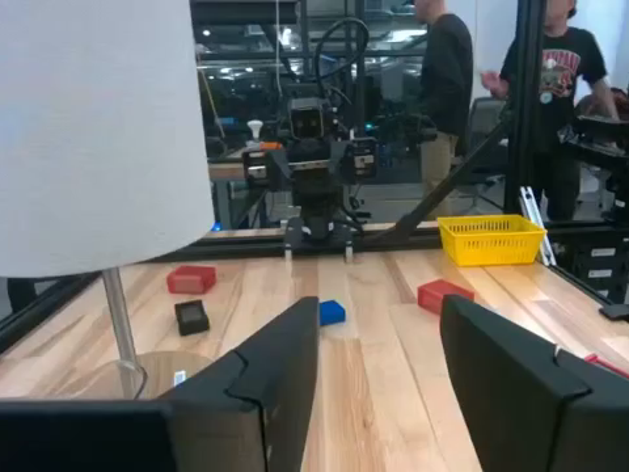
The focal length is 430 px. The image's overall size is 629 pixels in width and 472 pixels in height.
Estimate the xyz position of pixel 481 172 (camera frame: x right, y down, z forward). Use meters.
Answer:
(0.323, -0.123, 0.796)

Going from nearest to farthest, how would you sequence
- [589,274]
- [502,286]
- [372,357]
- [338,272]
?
[372,357], [502,286], [338,272], [589,274]

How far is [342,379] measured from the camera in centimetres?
41.4

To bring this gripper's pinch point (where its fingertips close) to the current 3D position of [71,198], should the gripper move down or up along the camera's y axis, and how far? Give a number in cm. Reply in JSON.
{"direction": "up", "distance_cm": 4.0}

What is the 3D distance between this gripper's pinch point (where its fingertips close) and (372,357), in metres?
0.36

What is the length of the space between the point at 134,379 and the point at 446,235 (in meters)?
0.52

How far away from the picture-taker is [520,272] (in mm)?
642

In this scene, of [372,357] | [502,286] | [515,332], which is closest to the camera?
[515,332]

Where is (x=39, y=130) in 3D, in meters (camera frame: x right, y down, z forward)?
(-0.140, -0.054, 0.227)

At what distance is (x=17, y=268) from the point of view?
241 mm

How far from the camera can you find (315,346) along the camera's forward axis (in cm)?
9.3

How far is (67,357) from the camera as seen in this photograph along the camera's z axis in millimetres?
487

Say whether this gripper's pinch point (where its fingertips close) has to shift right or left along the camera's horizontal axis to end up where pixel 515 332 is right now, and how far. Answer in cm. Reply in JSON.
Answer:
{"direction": "right", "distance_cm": 2.0}

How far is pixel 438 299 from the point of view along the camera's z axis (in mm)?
526

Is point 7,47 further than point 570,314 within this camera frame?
No

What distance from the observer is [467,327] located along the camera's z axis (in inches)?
3.39

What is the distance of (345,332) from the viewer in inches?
19.72

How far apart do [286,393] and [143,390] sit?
34.5cm

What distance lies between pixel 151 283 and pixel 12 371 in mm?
238

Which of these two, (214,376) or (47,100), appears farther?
(47,100)

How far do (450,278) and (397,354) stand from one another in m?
0.23

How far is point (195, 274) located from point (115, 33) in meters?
0.45

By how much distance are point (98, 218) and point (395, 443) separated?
0.27 meters

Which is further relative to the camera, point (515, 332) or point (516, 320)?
point (516, 320)

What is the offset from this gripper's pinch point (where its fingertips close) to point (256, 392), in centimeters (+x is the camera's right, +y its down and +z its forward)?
(-2.6, 0.2, -4.9)

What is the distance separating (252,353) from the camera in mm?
73

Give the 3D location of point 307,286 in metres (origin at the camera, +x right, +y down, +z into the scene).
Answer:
(-0.009, 0.075, 0.637)
